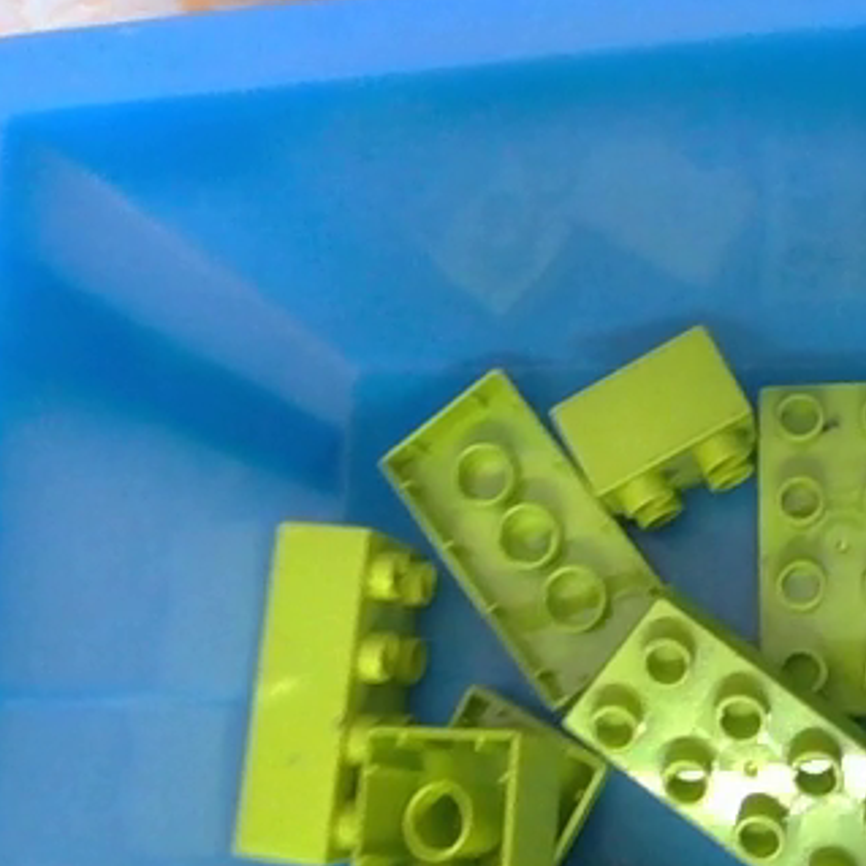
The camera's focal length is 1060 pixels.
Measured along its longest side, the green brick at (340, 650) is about 0.063 m.
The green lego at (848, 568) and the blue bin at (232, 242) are 0.124 m apart.
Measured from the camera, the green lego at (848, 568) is 0.200 m away.
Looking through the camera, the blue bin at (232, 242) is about 0.171 m away.
